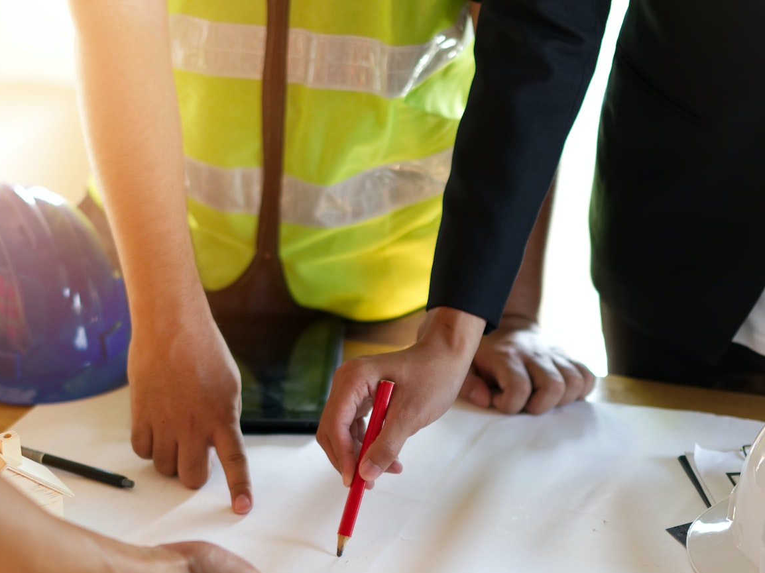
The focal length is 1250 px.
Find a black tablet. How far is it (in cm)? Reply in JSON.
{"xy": [284, 369], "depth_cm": 131.4}
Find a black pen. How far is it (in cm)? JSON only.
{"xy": [78, 468], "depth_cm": 115.0}
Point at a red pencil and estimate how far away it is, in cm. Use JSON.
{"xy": [363, 450], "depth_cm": 108.6}
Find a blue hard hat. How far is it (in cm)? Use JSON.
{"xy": [29, 298], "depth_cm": 123.5}
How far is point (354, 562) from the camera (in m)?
1.028
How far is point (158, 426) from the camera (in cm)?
115.5
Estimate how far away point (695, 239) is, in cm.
126.5
